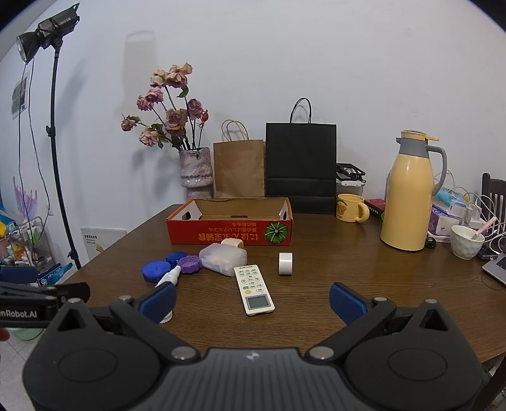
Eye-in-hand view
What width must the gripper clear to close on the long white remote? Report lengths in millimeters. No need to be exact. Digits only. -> 48
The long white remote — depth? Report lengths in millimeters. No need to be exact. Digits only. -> 397
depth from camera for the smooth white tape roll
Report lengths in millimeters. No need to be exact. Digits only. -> 445
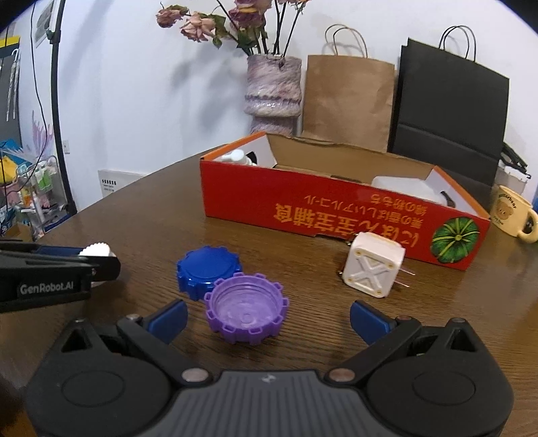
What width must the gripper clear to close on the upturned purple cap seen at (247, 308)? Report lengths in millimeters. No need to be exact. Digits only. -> 52
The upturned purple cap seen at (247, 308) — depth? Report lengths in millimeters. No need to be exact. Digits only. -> 154
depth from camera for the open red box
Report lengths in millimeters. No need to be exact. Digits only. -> 239
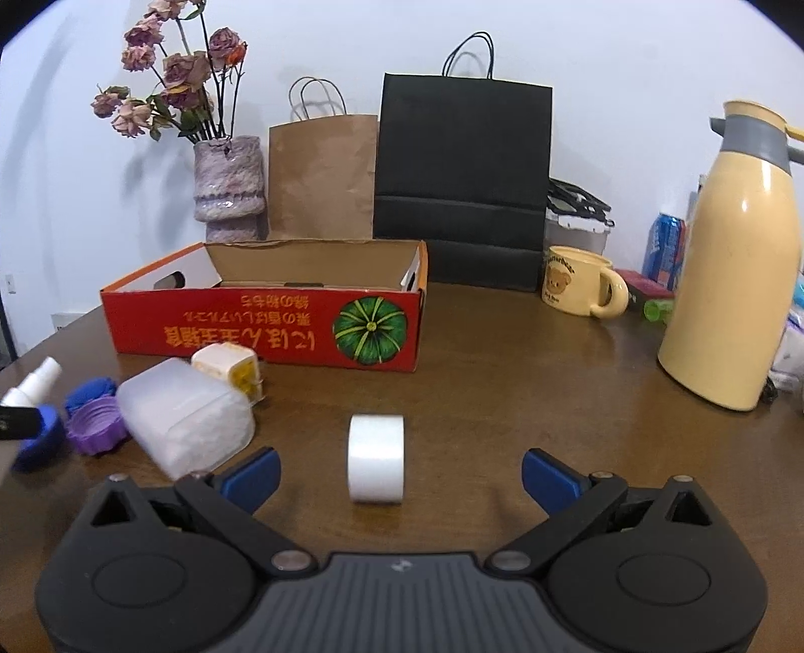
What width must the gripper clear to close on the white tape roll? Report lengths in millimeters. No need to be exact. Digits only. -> 26
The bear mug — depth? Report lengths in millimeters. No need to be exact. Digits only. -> 448
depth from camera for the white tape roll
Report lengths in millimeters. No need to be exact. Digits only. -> 165
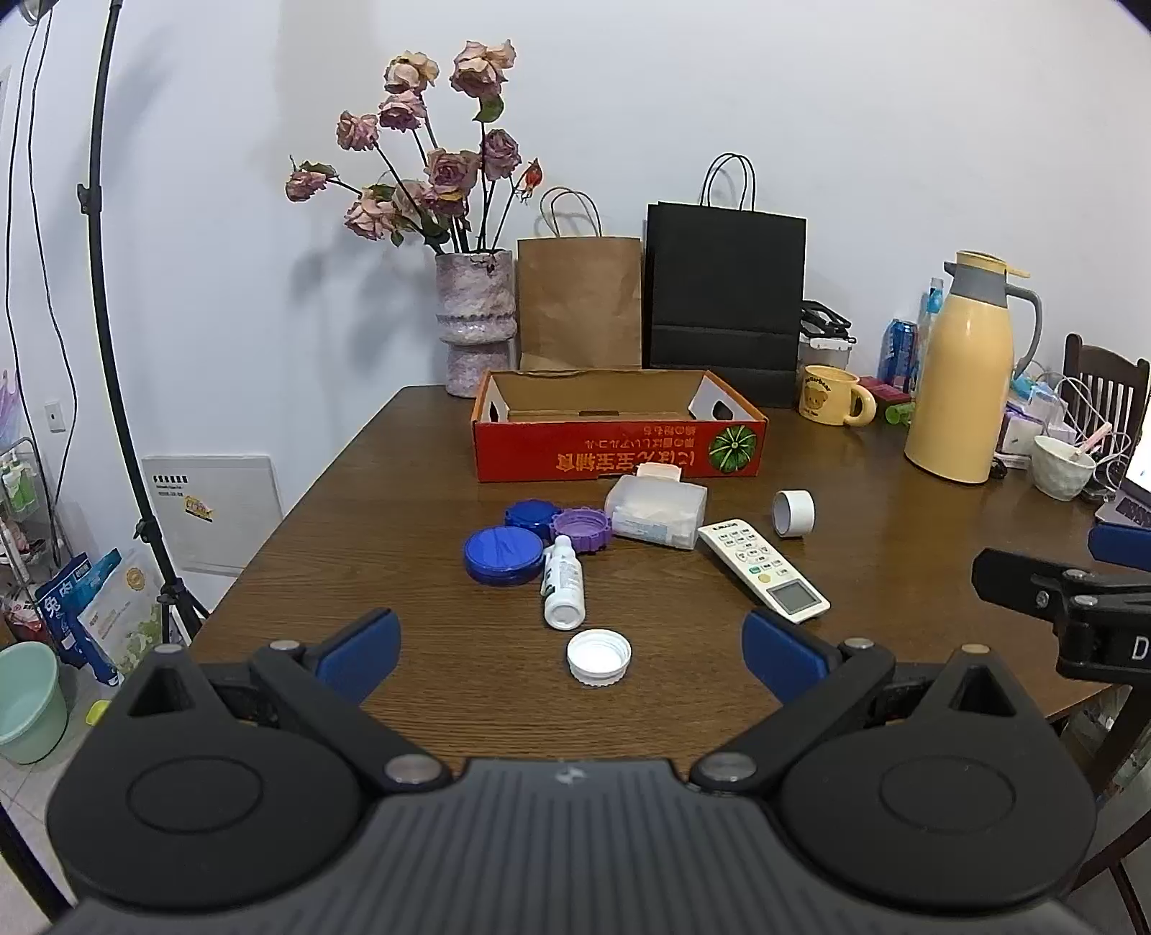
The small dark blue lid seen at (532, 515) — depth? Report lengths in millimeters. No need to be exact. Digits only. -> 485
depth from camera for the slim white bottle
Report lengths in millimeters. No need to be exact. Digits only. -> 376
